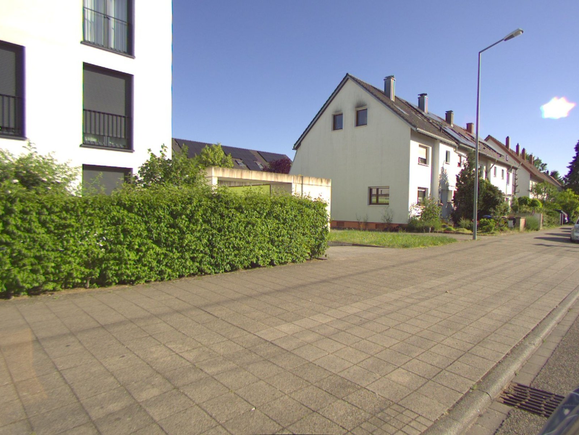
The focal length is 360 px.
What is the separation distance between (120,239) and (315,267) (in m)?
3.91

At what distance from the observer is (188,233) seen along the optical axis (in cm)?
661

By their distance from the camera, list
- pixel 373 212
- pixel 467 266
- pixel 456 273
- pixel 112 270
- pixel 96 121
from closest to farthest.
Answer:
pixel 112 270
pixel 456 273
pixel 467 266
pixel 96 121
pixel 373 212

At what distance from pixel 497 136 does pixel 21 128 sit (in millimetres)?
53972

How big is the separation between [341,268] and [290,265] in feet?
3.64

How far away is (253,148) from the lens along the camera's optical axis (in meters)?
61.9

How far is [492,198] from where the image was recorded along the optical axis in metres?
25.0

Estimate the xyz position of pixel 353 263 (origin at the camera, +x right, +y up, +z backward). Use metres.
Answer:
(1.54, -1.06, -8.58)

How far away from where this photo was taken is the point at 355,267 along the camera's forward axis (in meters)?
7.99

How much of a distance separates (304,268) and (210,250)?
202 cm

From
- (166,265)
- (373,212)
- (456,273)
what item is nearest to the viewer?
(166,265)

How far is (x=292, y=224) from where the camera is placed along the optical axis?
27.8 ft

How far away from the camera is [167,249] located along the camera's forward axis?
6.52 m

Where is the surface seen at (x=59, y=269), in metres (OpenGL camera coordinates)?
(-3.53, -0.76, -5.57)

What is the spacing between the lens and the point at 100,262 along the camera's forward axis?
5.93 meters

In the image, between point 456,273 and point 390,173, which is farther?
point 390,173

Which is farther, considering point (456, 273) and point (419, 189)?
point (419, 189)

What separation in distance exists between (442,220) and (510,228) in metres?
3.70

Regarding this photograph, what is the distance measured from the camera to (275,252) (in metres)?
8.15

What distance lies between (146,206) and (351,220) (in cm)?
2125

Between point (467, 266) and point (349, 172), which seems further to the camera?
point (349, 172)

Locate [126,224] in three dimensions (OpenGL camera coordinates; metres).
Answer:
(-2.71, -0.12, -6.02)

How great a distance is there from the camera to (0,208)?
5.01m
